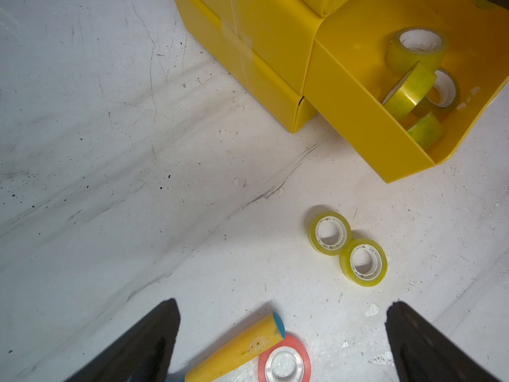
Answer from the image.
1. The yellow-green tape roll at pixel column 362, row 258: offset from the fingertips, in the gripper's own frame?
Move the gripper 9 cm to the right, 10 cm down and 13 cm forward.
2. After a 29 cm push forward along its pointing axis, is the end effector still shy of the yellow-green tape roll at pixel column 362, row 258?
Nope
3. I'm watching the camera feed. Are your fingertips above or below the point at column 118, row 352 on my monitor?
In the picture, the fingertips are above the point at column 118, row 352.
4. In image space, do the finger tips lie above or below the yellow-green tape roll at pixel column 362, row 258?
The finger tips appear below the yellow-green tape roll at pixel column 362, row 258 in the camera image.
